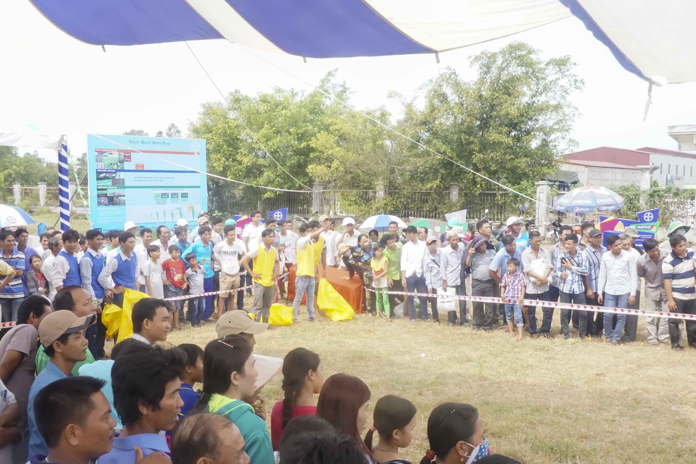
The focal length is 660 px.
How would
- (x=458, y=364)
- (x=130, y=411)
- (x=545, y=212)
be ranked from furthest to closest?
(x=545, y=212) > (x=458, y=364) > (x=130, y=411)

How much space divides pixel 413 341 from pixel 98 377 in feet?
23.9

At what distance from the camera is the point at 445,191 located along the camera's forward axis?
25.5 m

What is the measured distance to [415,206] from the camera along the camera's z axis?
2583 centimetres

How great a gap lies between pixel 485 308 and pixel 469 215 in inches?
574

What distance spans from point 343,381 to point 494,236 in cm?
1390

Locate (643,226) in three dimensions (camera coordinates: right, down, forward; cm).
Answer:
(827, -13, 1939)

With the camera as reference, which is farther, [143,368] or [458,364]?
[458,364]

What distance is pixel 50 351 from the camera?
3.23 m

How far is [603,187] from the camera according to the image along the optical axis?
23495mm

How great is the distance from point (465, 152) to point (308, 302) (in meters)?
14.9

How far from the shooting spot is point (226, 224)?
1197 cm

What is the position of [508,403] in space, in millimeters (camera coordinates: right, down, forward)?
(1555, 1685, 6560)

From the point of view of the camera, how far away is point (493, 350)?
29.8ft

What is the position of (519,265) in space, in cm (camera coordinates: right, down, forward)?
(259, 52, 1031)

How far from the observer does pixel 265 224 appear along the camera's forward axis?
42.8 ft

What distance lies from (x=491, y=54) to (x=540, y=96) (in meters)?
2.28

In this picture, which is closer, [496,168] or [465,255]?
[465,255]

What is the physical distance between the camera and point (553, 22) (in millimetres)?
4035

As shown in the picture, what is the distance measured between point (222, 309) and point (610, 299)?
6.11 metres

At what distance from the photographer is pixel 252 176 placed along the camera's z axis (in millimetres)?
32512

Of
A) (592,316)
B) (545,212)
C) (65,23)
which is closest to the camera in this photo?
(65,23)

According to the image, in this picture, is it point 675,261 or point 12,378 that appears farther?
point 675,261
